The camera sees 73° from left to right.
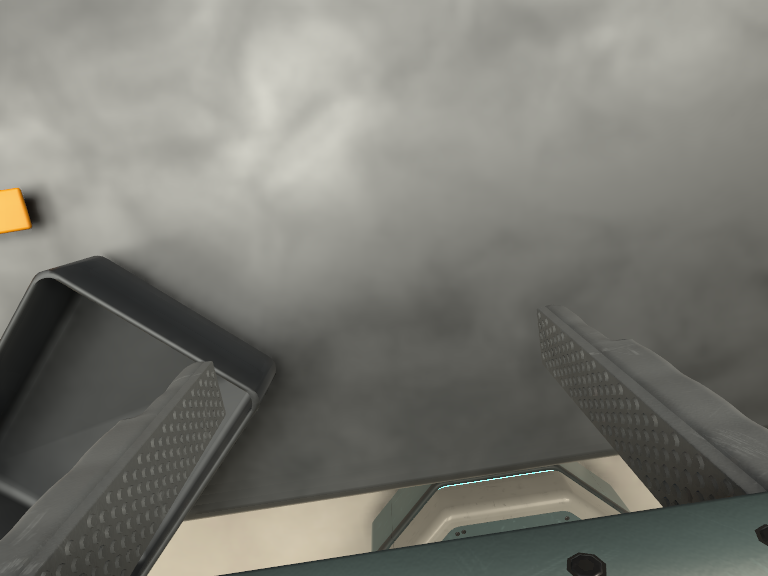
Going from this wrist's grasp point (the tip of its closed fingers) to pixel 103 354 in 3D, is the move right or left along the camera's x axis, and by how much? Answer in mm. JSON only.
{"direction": "left", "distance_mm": 144}

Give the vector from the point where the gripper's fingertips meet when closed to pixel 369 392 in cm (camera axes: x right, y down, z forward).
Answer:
(-0.6, 2.7, 7.3)

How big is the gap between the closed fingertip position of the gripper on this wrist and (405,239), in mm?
79

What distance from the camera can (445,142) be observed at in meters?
0.252

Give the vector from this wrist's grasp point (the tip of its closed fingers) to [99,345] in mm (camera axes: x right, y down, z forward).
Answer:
(-145, 0, 61)

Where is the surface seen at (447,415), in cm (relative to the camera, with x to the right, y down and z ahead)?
(3.5, 7.0, 28.3)

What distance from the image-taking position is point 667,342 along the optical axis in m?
0.276

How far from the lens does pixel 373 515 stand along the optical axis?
3.954 ft

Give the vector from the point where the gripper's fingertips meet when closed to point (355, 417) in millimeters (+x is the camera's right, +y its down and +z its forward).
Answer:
(-13, 41, 77)

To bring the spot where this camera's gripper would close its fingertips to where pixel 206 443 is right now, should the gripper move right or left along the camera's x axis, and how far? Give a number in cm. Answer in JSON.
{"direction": "left", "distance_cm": 6.2}

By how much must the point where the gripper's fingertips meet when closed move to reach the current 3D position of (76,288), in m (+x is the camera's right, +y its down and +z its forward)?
(-0.128, -0.029, 0.013)

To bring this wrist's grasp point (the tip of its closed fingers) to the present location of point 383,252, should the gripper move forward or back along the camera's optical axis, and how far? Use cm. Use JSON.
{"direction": "forward", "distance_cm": 5.7}

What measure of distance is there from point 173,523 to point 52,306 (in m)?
0.120

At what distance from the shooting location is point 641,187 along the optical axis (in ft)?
0.846

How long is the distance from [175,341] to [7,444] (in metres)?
0.138

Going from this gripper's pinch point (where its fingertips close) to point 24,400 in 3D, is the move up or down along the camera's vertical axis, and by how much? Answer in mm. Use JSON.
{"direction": "down", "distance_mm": 30}

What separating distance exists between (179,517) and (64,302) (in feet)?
0.392

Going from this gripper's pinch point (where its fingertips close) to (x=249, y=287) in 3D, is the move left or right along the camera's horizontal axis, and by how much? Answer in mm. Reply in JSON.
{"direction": "left", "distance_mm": 67}

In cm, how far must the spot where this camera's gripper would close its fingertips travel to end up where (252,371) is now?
7.2

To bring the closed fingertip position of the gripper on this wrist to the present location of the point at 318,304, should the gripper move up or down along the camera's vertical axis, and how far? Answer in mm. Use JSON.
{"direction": "up", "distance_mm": 21}
